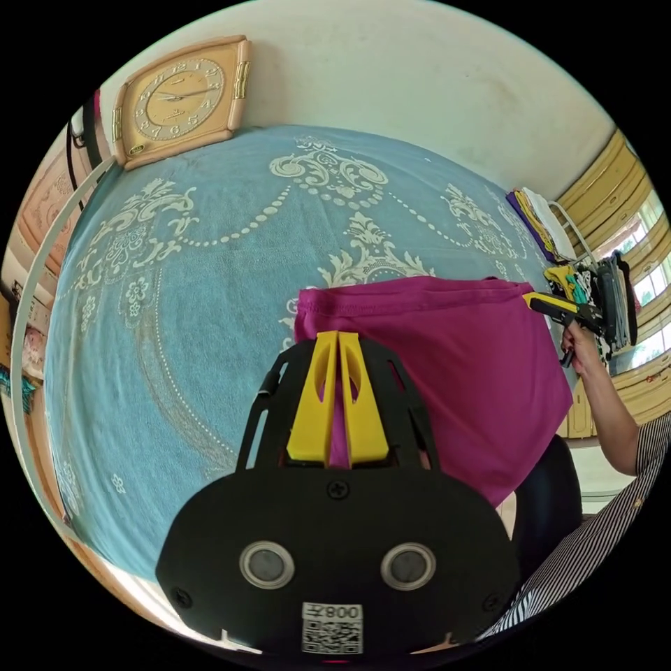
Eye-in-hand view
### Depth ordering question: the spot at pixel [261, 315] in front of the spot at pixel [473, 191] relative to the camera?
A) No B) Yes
B)

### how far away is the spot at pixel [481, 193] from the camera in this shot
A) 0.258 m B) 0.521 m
B)

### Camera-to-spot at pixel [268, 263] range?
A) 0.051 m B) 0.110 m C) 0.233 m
C)

